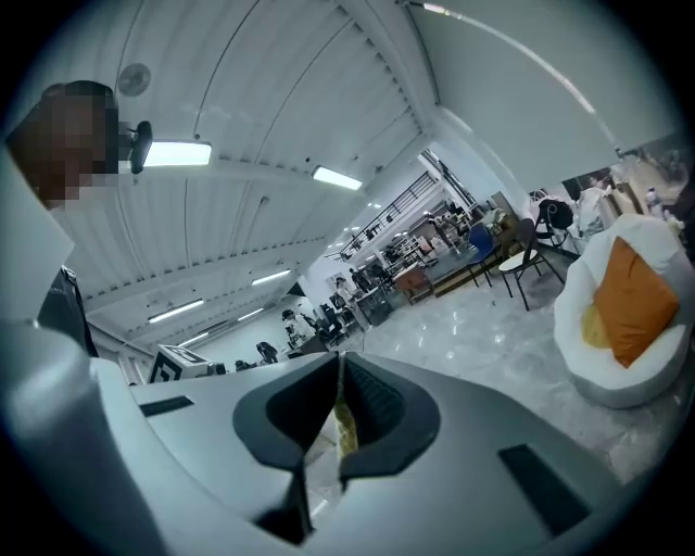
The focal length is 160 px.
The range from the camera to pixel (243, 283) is 4263 millimeters.
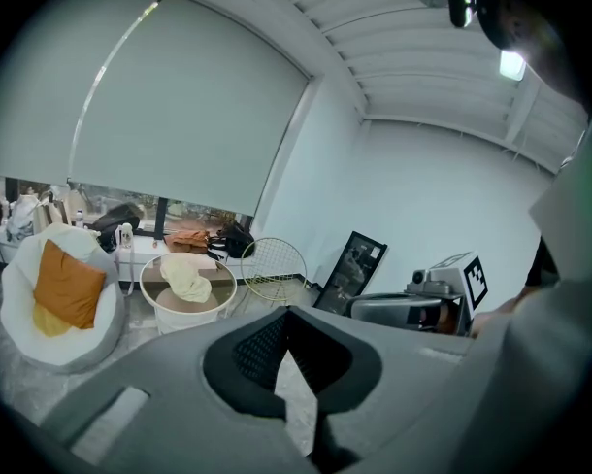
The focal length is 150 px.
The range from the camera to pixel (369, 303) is 136 millimeters.
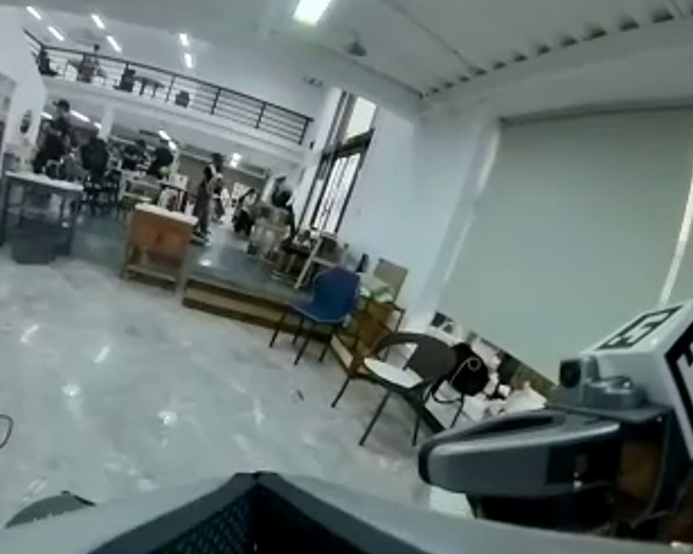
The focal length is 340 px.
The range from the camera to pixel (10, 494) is 619 millimeters.
